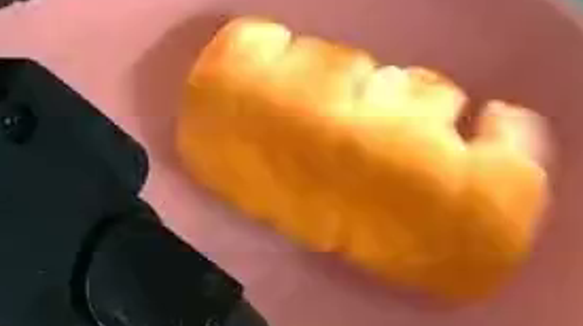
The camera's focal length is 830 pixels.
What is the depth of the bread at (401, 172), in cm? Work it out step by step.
Real size ≈ 10.9 cm
Opposite edges: (188, 85), (537, 228)
Apparent size = √((537 − 188)² + (228 − 85)²) = 377 px
Distance from the camera = focal length × real size / apparent size = 830 × 10.9 / 377 = 24.0 cm
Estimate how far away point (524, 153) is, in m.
0.239
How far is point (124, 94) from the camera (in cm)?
24.9
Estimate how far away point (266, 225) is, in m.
0.261
